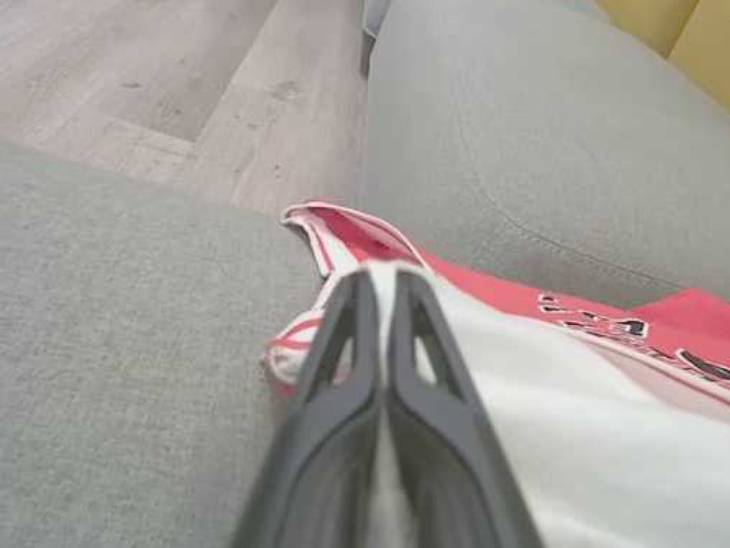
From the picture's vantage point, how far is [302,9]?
6.634ft

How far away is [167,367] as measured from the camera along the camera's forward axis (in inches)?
9.10

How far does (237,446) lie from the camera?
213 mm

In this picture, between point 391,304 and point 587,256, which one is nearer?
point 391,304

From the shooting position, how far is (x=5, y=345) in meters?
0.218

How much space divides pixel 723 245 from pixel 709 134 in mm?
297

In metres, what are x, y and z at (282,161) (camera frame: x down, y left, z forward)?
(-0.194, 0.142, 1.206)

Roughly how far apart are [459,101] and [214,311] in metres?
0.527

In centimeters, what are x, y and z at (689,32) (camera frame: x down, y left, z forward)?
(-51.4, -68.9, 144.9)

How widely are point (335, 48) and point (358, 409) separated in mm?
1857

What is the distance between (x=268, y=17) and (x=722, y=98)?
1144mm

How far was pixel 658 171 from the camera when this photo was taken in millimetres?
651

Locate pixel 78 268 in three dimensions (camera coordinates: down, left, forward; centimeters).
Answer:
(-0.2, 10.6, 26.1)

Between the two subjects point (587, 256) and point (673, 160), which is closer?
point (587, 256)

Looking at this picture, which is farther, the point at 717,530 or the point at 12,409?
the point at 12,409

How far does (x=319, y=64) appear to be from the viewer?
5.558 feet

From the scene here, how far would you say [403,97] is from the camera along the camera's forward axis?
2.887ft

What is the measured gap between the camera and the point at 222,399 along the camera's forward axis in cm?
22.6

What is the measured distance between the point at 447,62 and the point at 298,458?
828 millimetres

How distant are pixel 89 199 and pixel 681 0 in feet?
5.140

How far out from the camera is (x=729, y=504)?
0.142 metres

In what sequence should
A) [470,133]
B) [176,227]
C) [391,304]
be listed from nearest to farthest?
1. [391,304]
2. [176,227]
3. [470,133]

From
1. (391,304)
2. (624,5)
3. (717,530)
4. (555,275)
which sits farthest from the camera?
(624,5)
